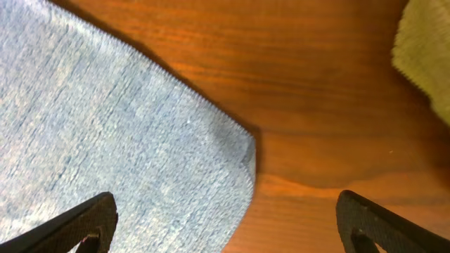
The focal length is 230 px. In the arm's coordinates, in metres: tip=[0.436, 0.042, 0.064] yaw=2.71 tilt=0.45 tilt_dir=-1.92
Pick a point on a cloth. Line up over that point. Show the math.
Cloth: pixel (110, 129)
Going straight down, the gripper lands at: (227, 174)
Offset right in the picture ≈ -0.089 m
Offset up in the picture ≈ 0.033 m
Picture right, in the arm's axes = (cos(yaw), sin(yaw)) = (cos(2.71), sin(2.71)) = (-0.908, 0.418)
Picture up, in the arm's axes = (-sin(yaw), cos(yaw)) = (-0.418, -0.908)
Move = offset right × picture right + offset up × picture up = -0.089 × (-0.908, 0.418) + 0.033 × (-0.418, -0.908) = (0.067, -0.067) m
Goal = tip + move = (0.436, 0.042) + (0.067, -0.067) = (0.503, -0.025) m
Distance to move = √(0.067² + (-0.067)²) = 0.095 m
Lined up before the move (within 0.02 m)? 0.095 ≥ 0.02, so no
